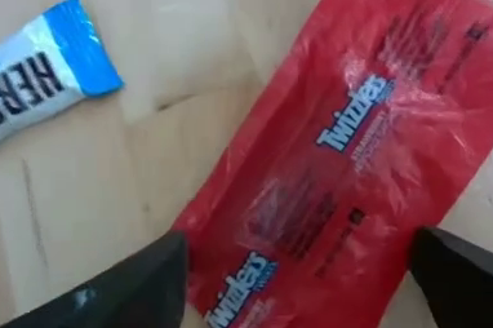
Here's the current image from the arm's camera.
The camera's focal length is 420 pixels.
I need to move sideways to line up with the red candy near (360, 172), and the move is 1 cm right.
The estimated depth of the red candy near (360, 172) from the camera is 10 cm.
